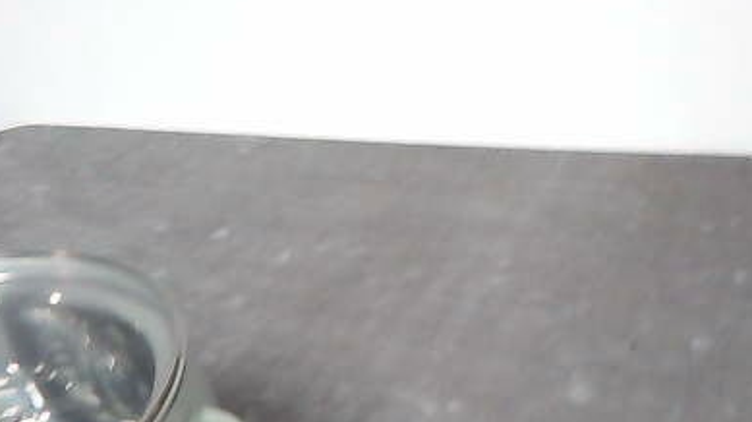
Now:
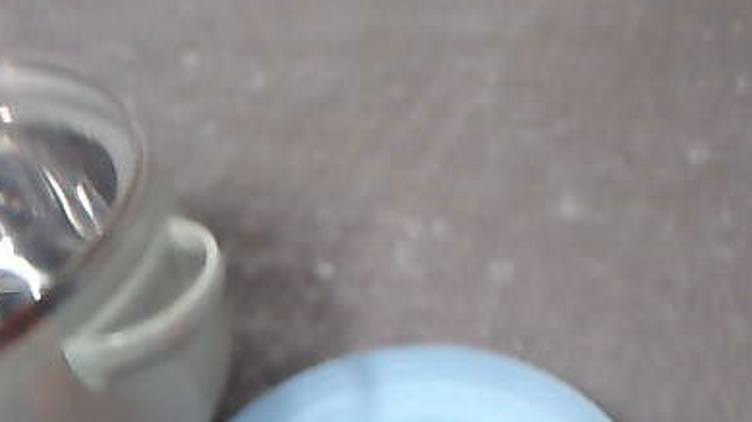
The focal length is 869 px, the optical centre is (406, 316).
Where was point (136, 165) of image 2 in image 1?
[175, 358]
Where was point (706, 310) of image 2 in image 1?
out of view
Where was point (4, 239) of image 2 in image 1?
[43, 411]
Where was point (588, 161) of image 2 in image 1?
[596, 346]
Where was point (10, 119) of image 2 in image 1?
[58, 301]
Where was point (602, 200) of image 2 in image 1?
[610, 385]
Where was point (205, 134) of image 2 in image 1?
[232, 306]
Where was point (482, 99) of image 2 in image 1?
[495, 281]
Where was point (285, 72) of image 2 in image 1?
[309, 249]
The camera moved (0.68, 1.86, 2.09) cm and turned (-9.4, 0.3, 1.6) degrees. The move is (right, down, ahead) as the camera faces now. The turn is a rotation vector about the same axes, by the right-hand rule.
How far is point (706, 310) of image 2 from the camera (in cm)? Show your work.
Match in image 1: out of view, so can't triangulate
Estimated depth ~ 42.7 cm
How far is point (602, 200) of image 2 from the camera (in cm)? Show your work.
Match in image 1: (610, 385)
Lens distortion: small
With the camera's turn undone = (610, 385) rotated by (9.4, -0.3, -1.6) degrees = (605, 236)
Disparity in y = 236 - 200 = 36 px
Pixels from centre = 236 - 316 = -80 px
Depth = (focal length * move down - pixels from centre * move ahead) / disparity = (869 * 1.86 - (-80) * 2.09) / 36 = (1616.34 - (-167.2)) / 36 = 1783.54 / 36 = 49.5 cm
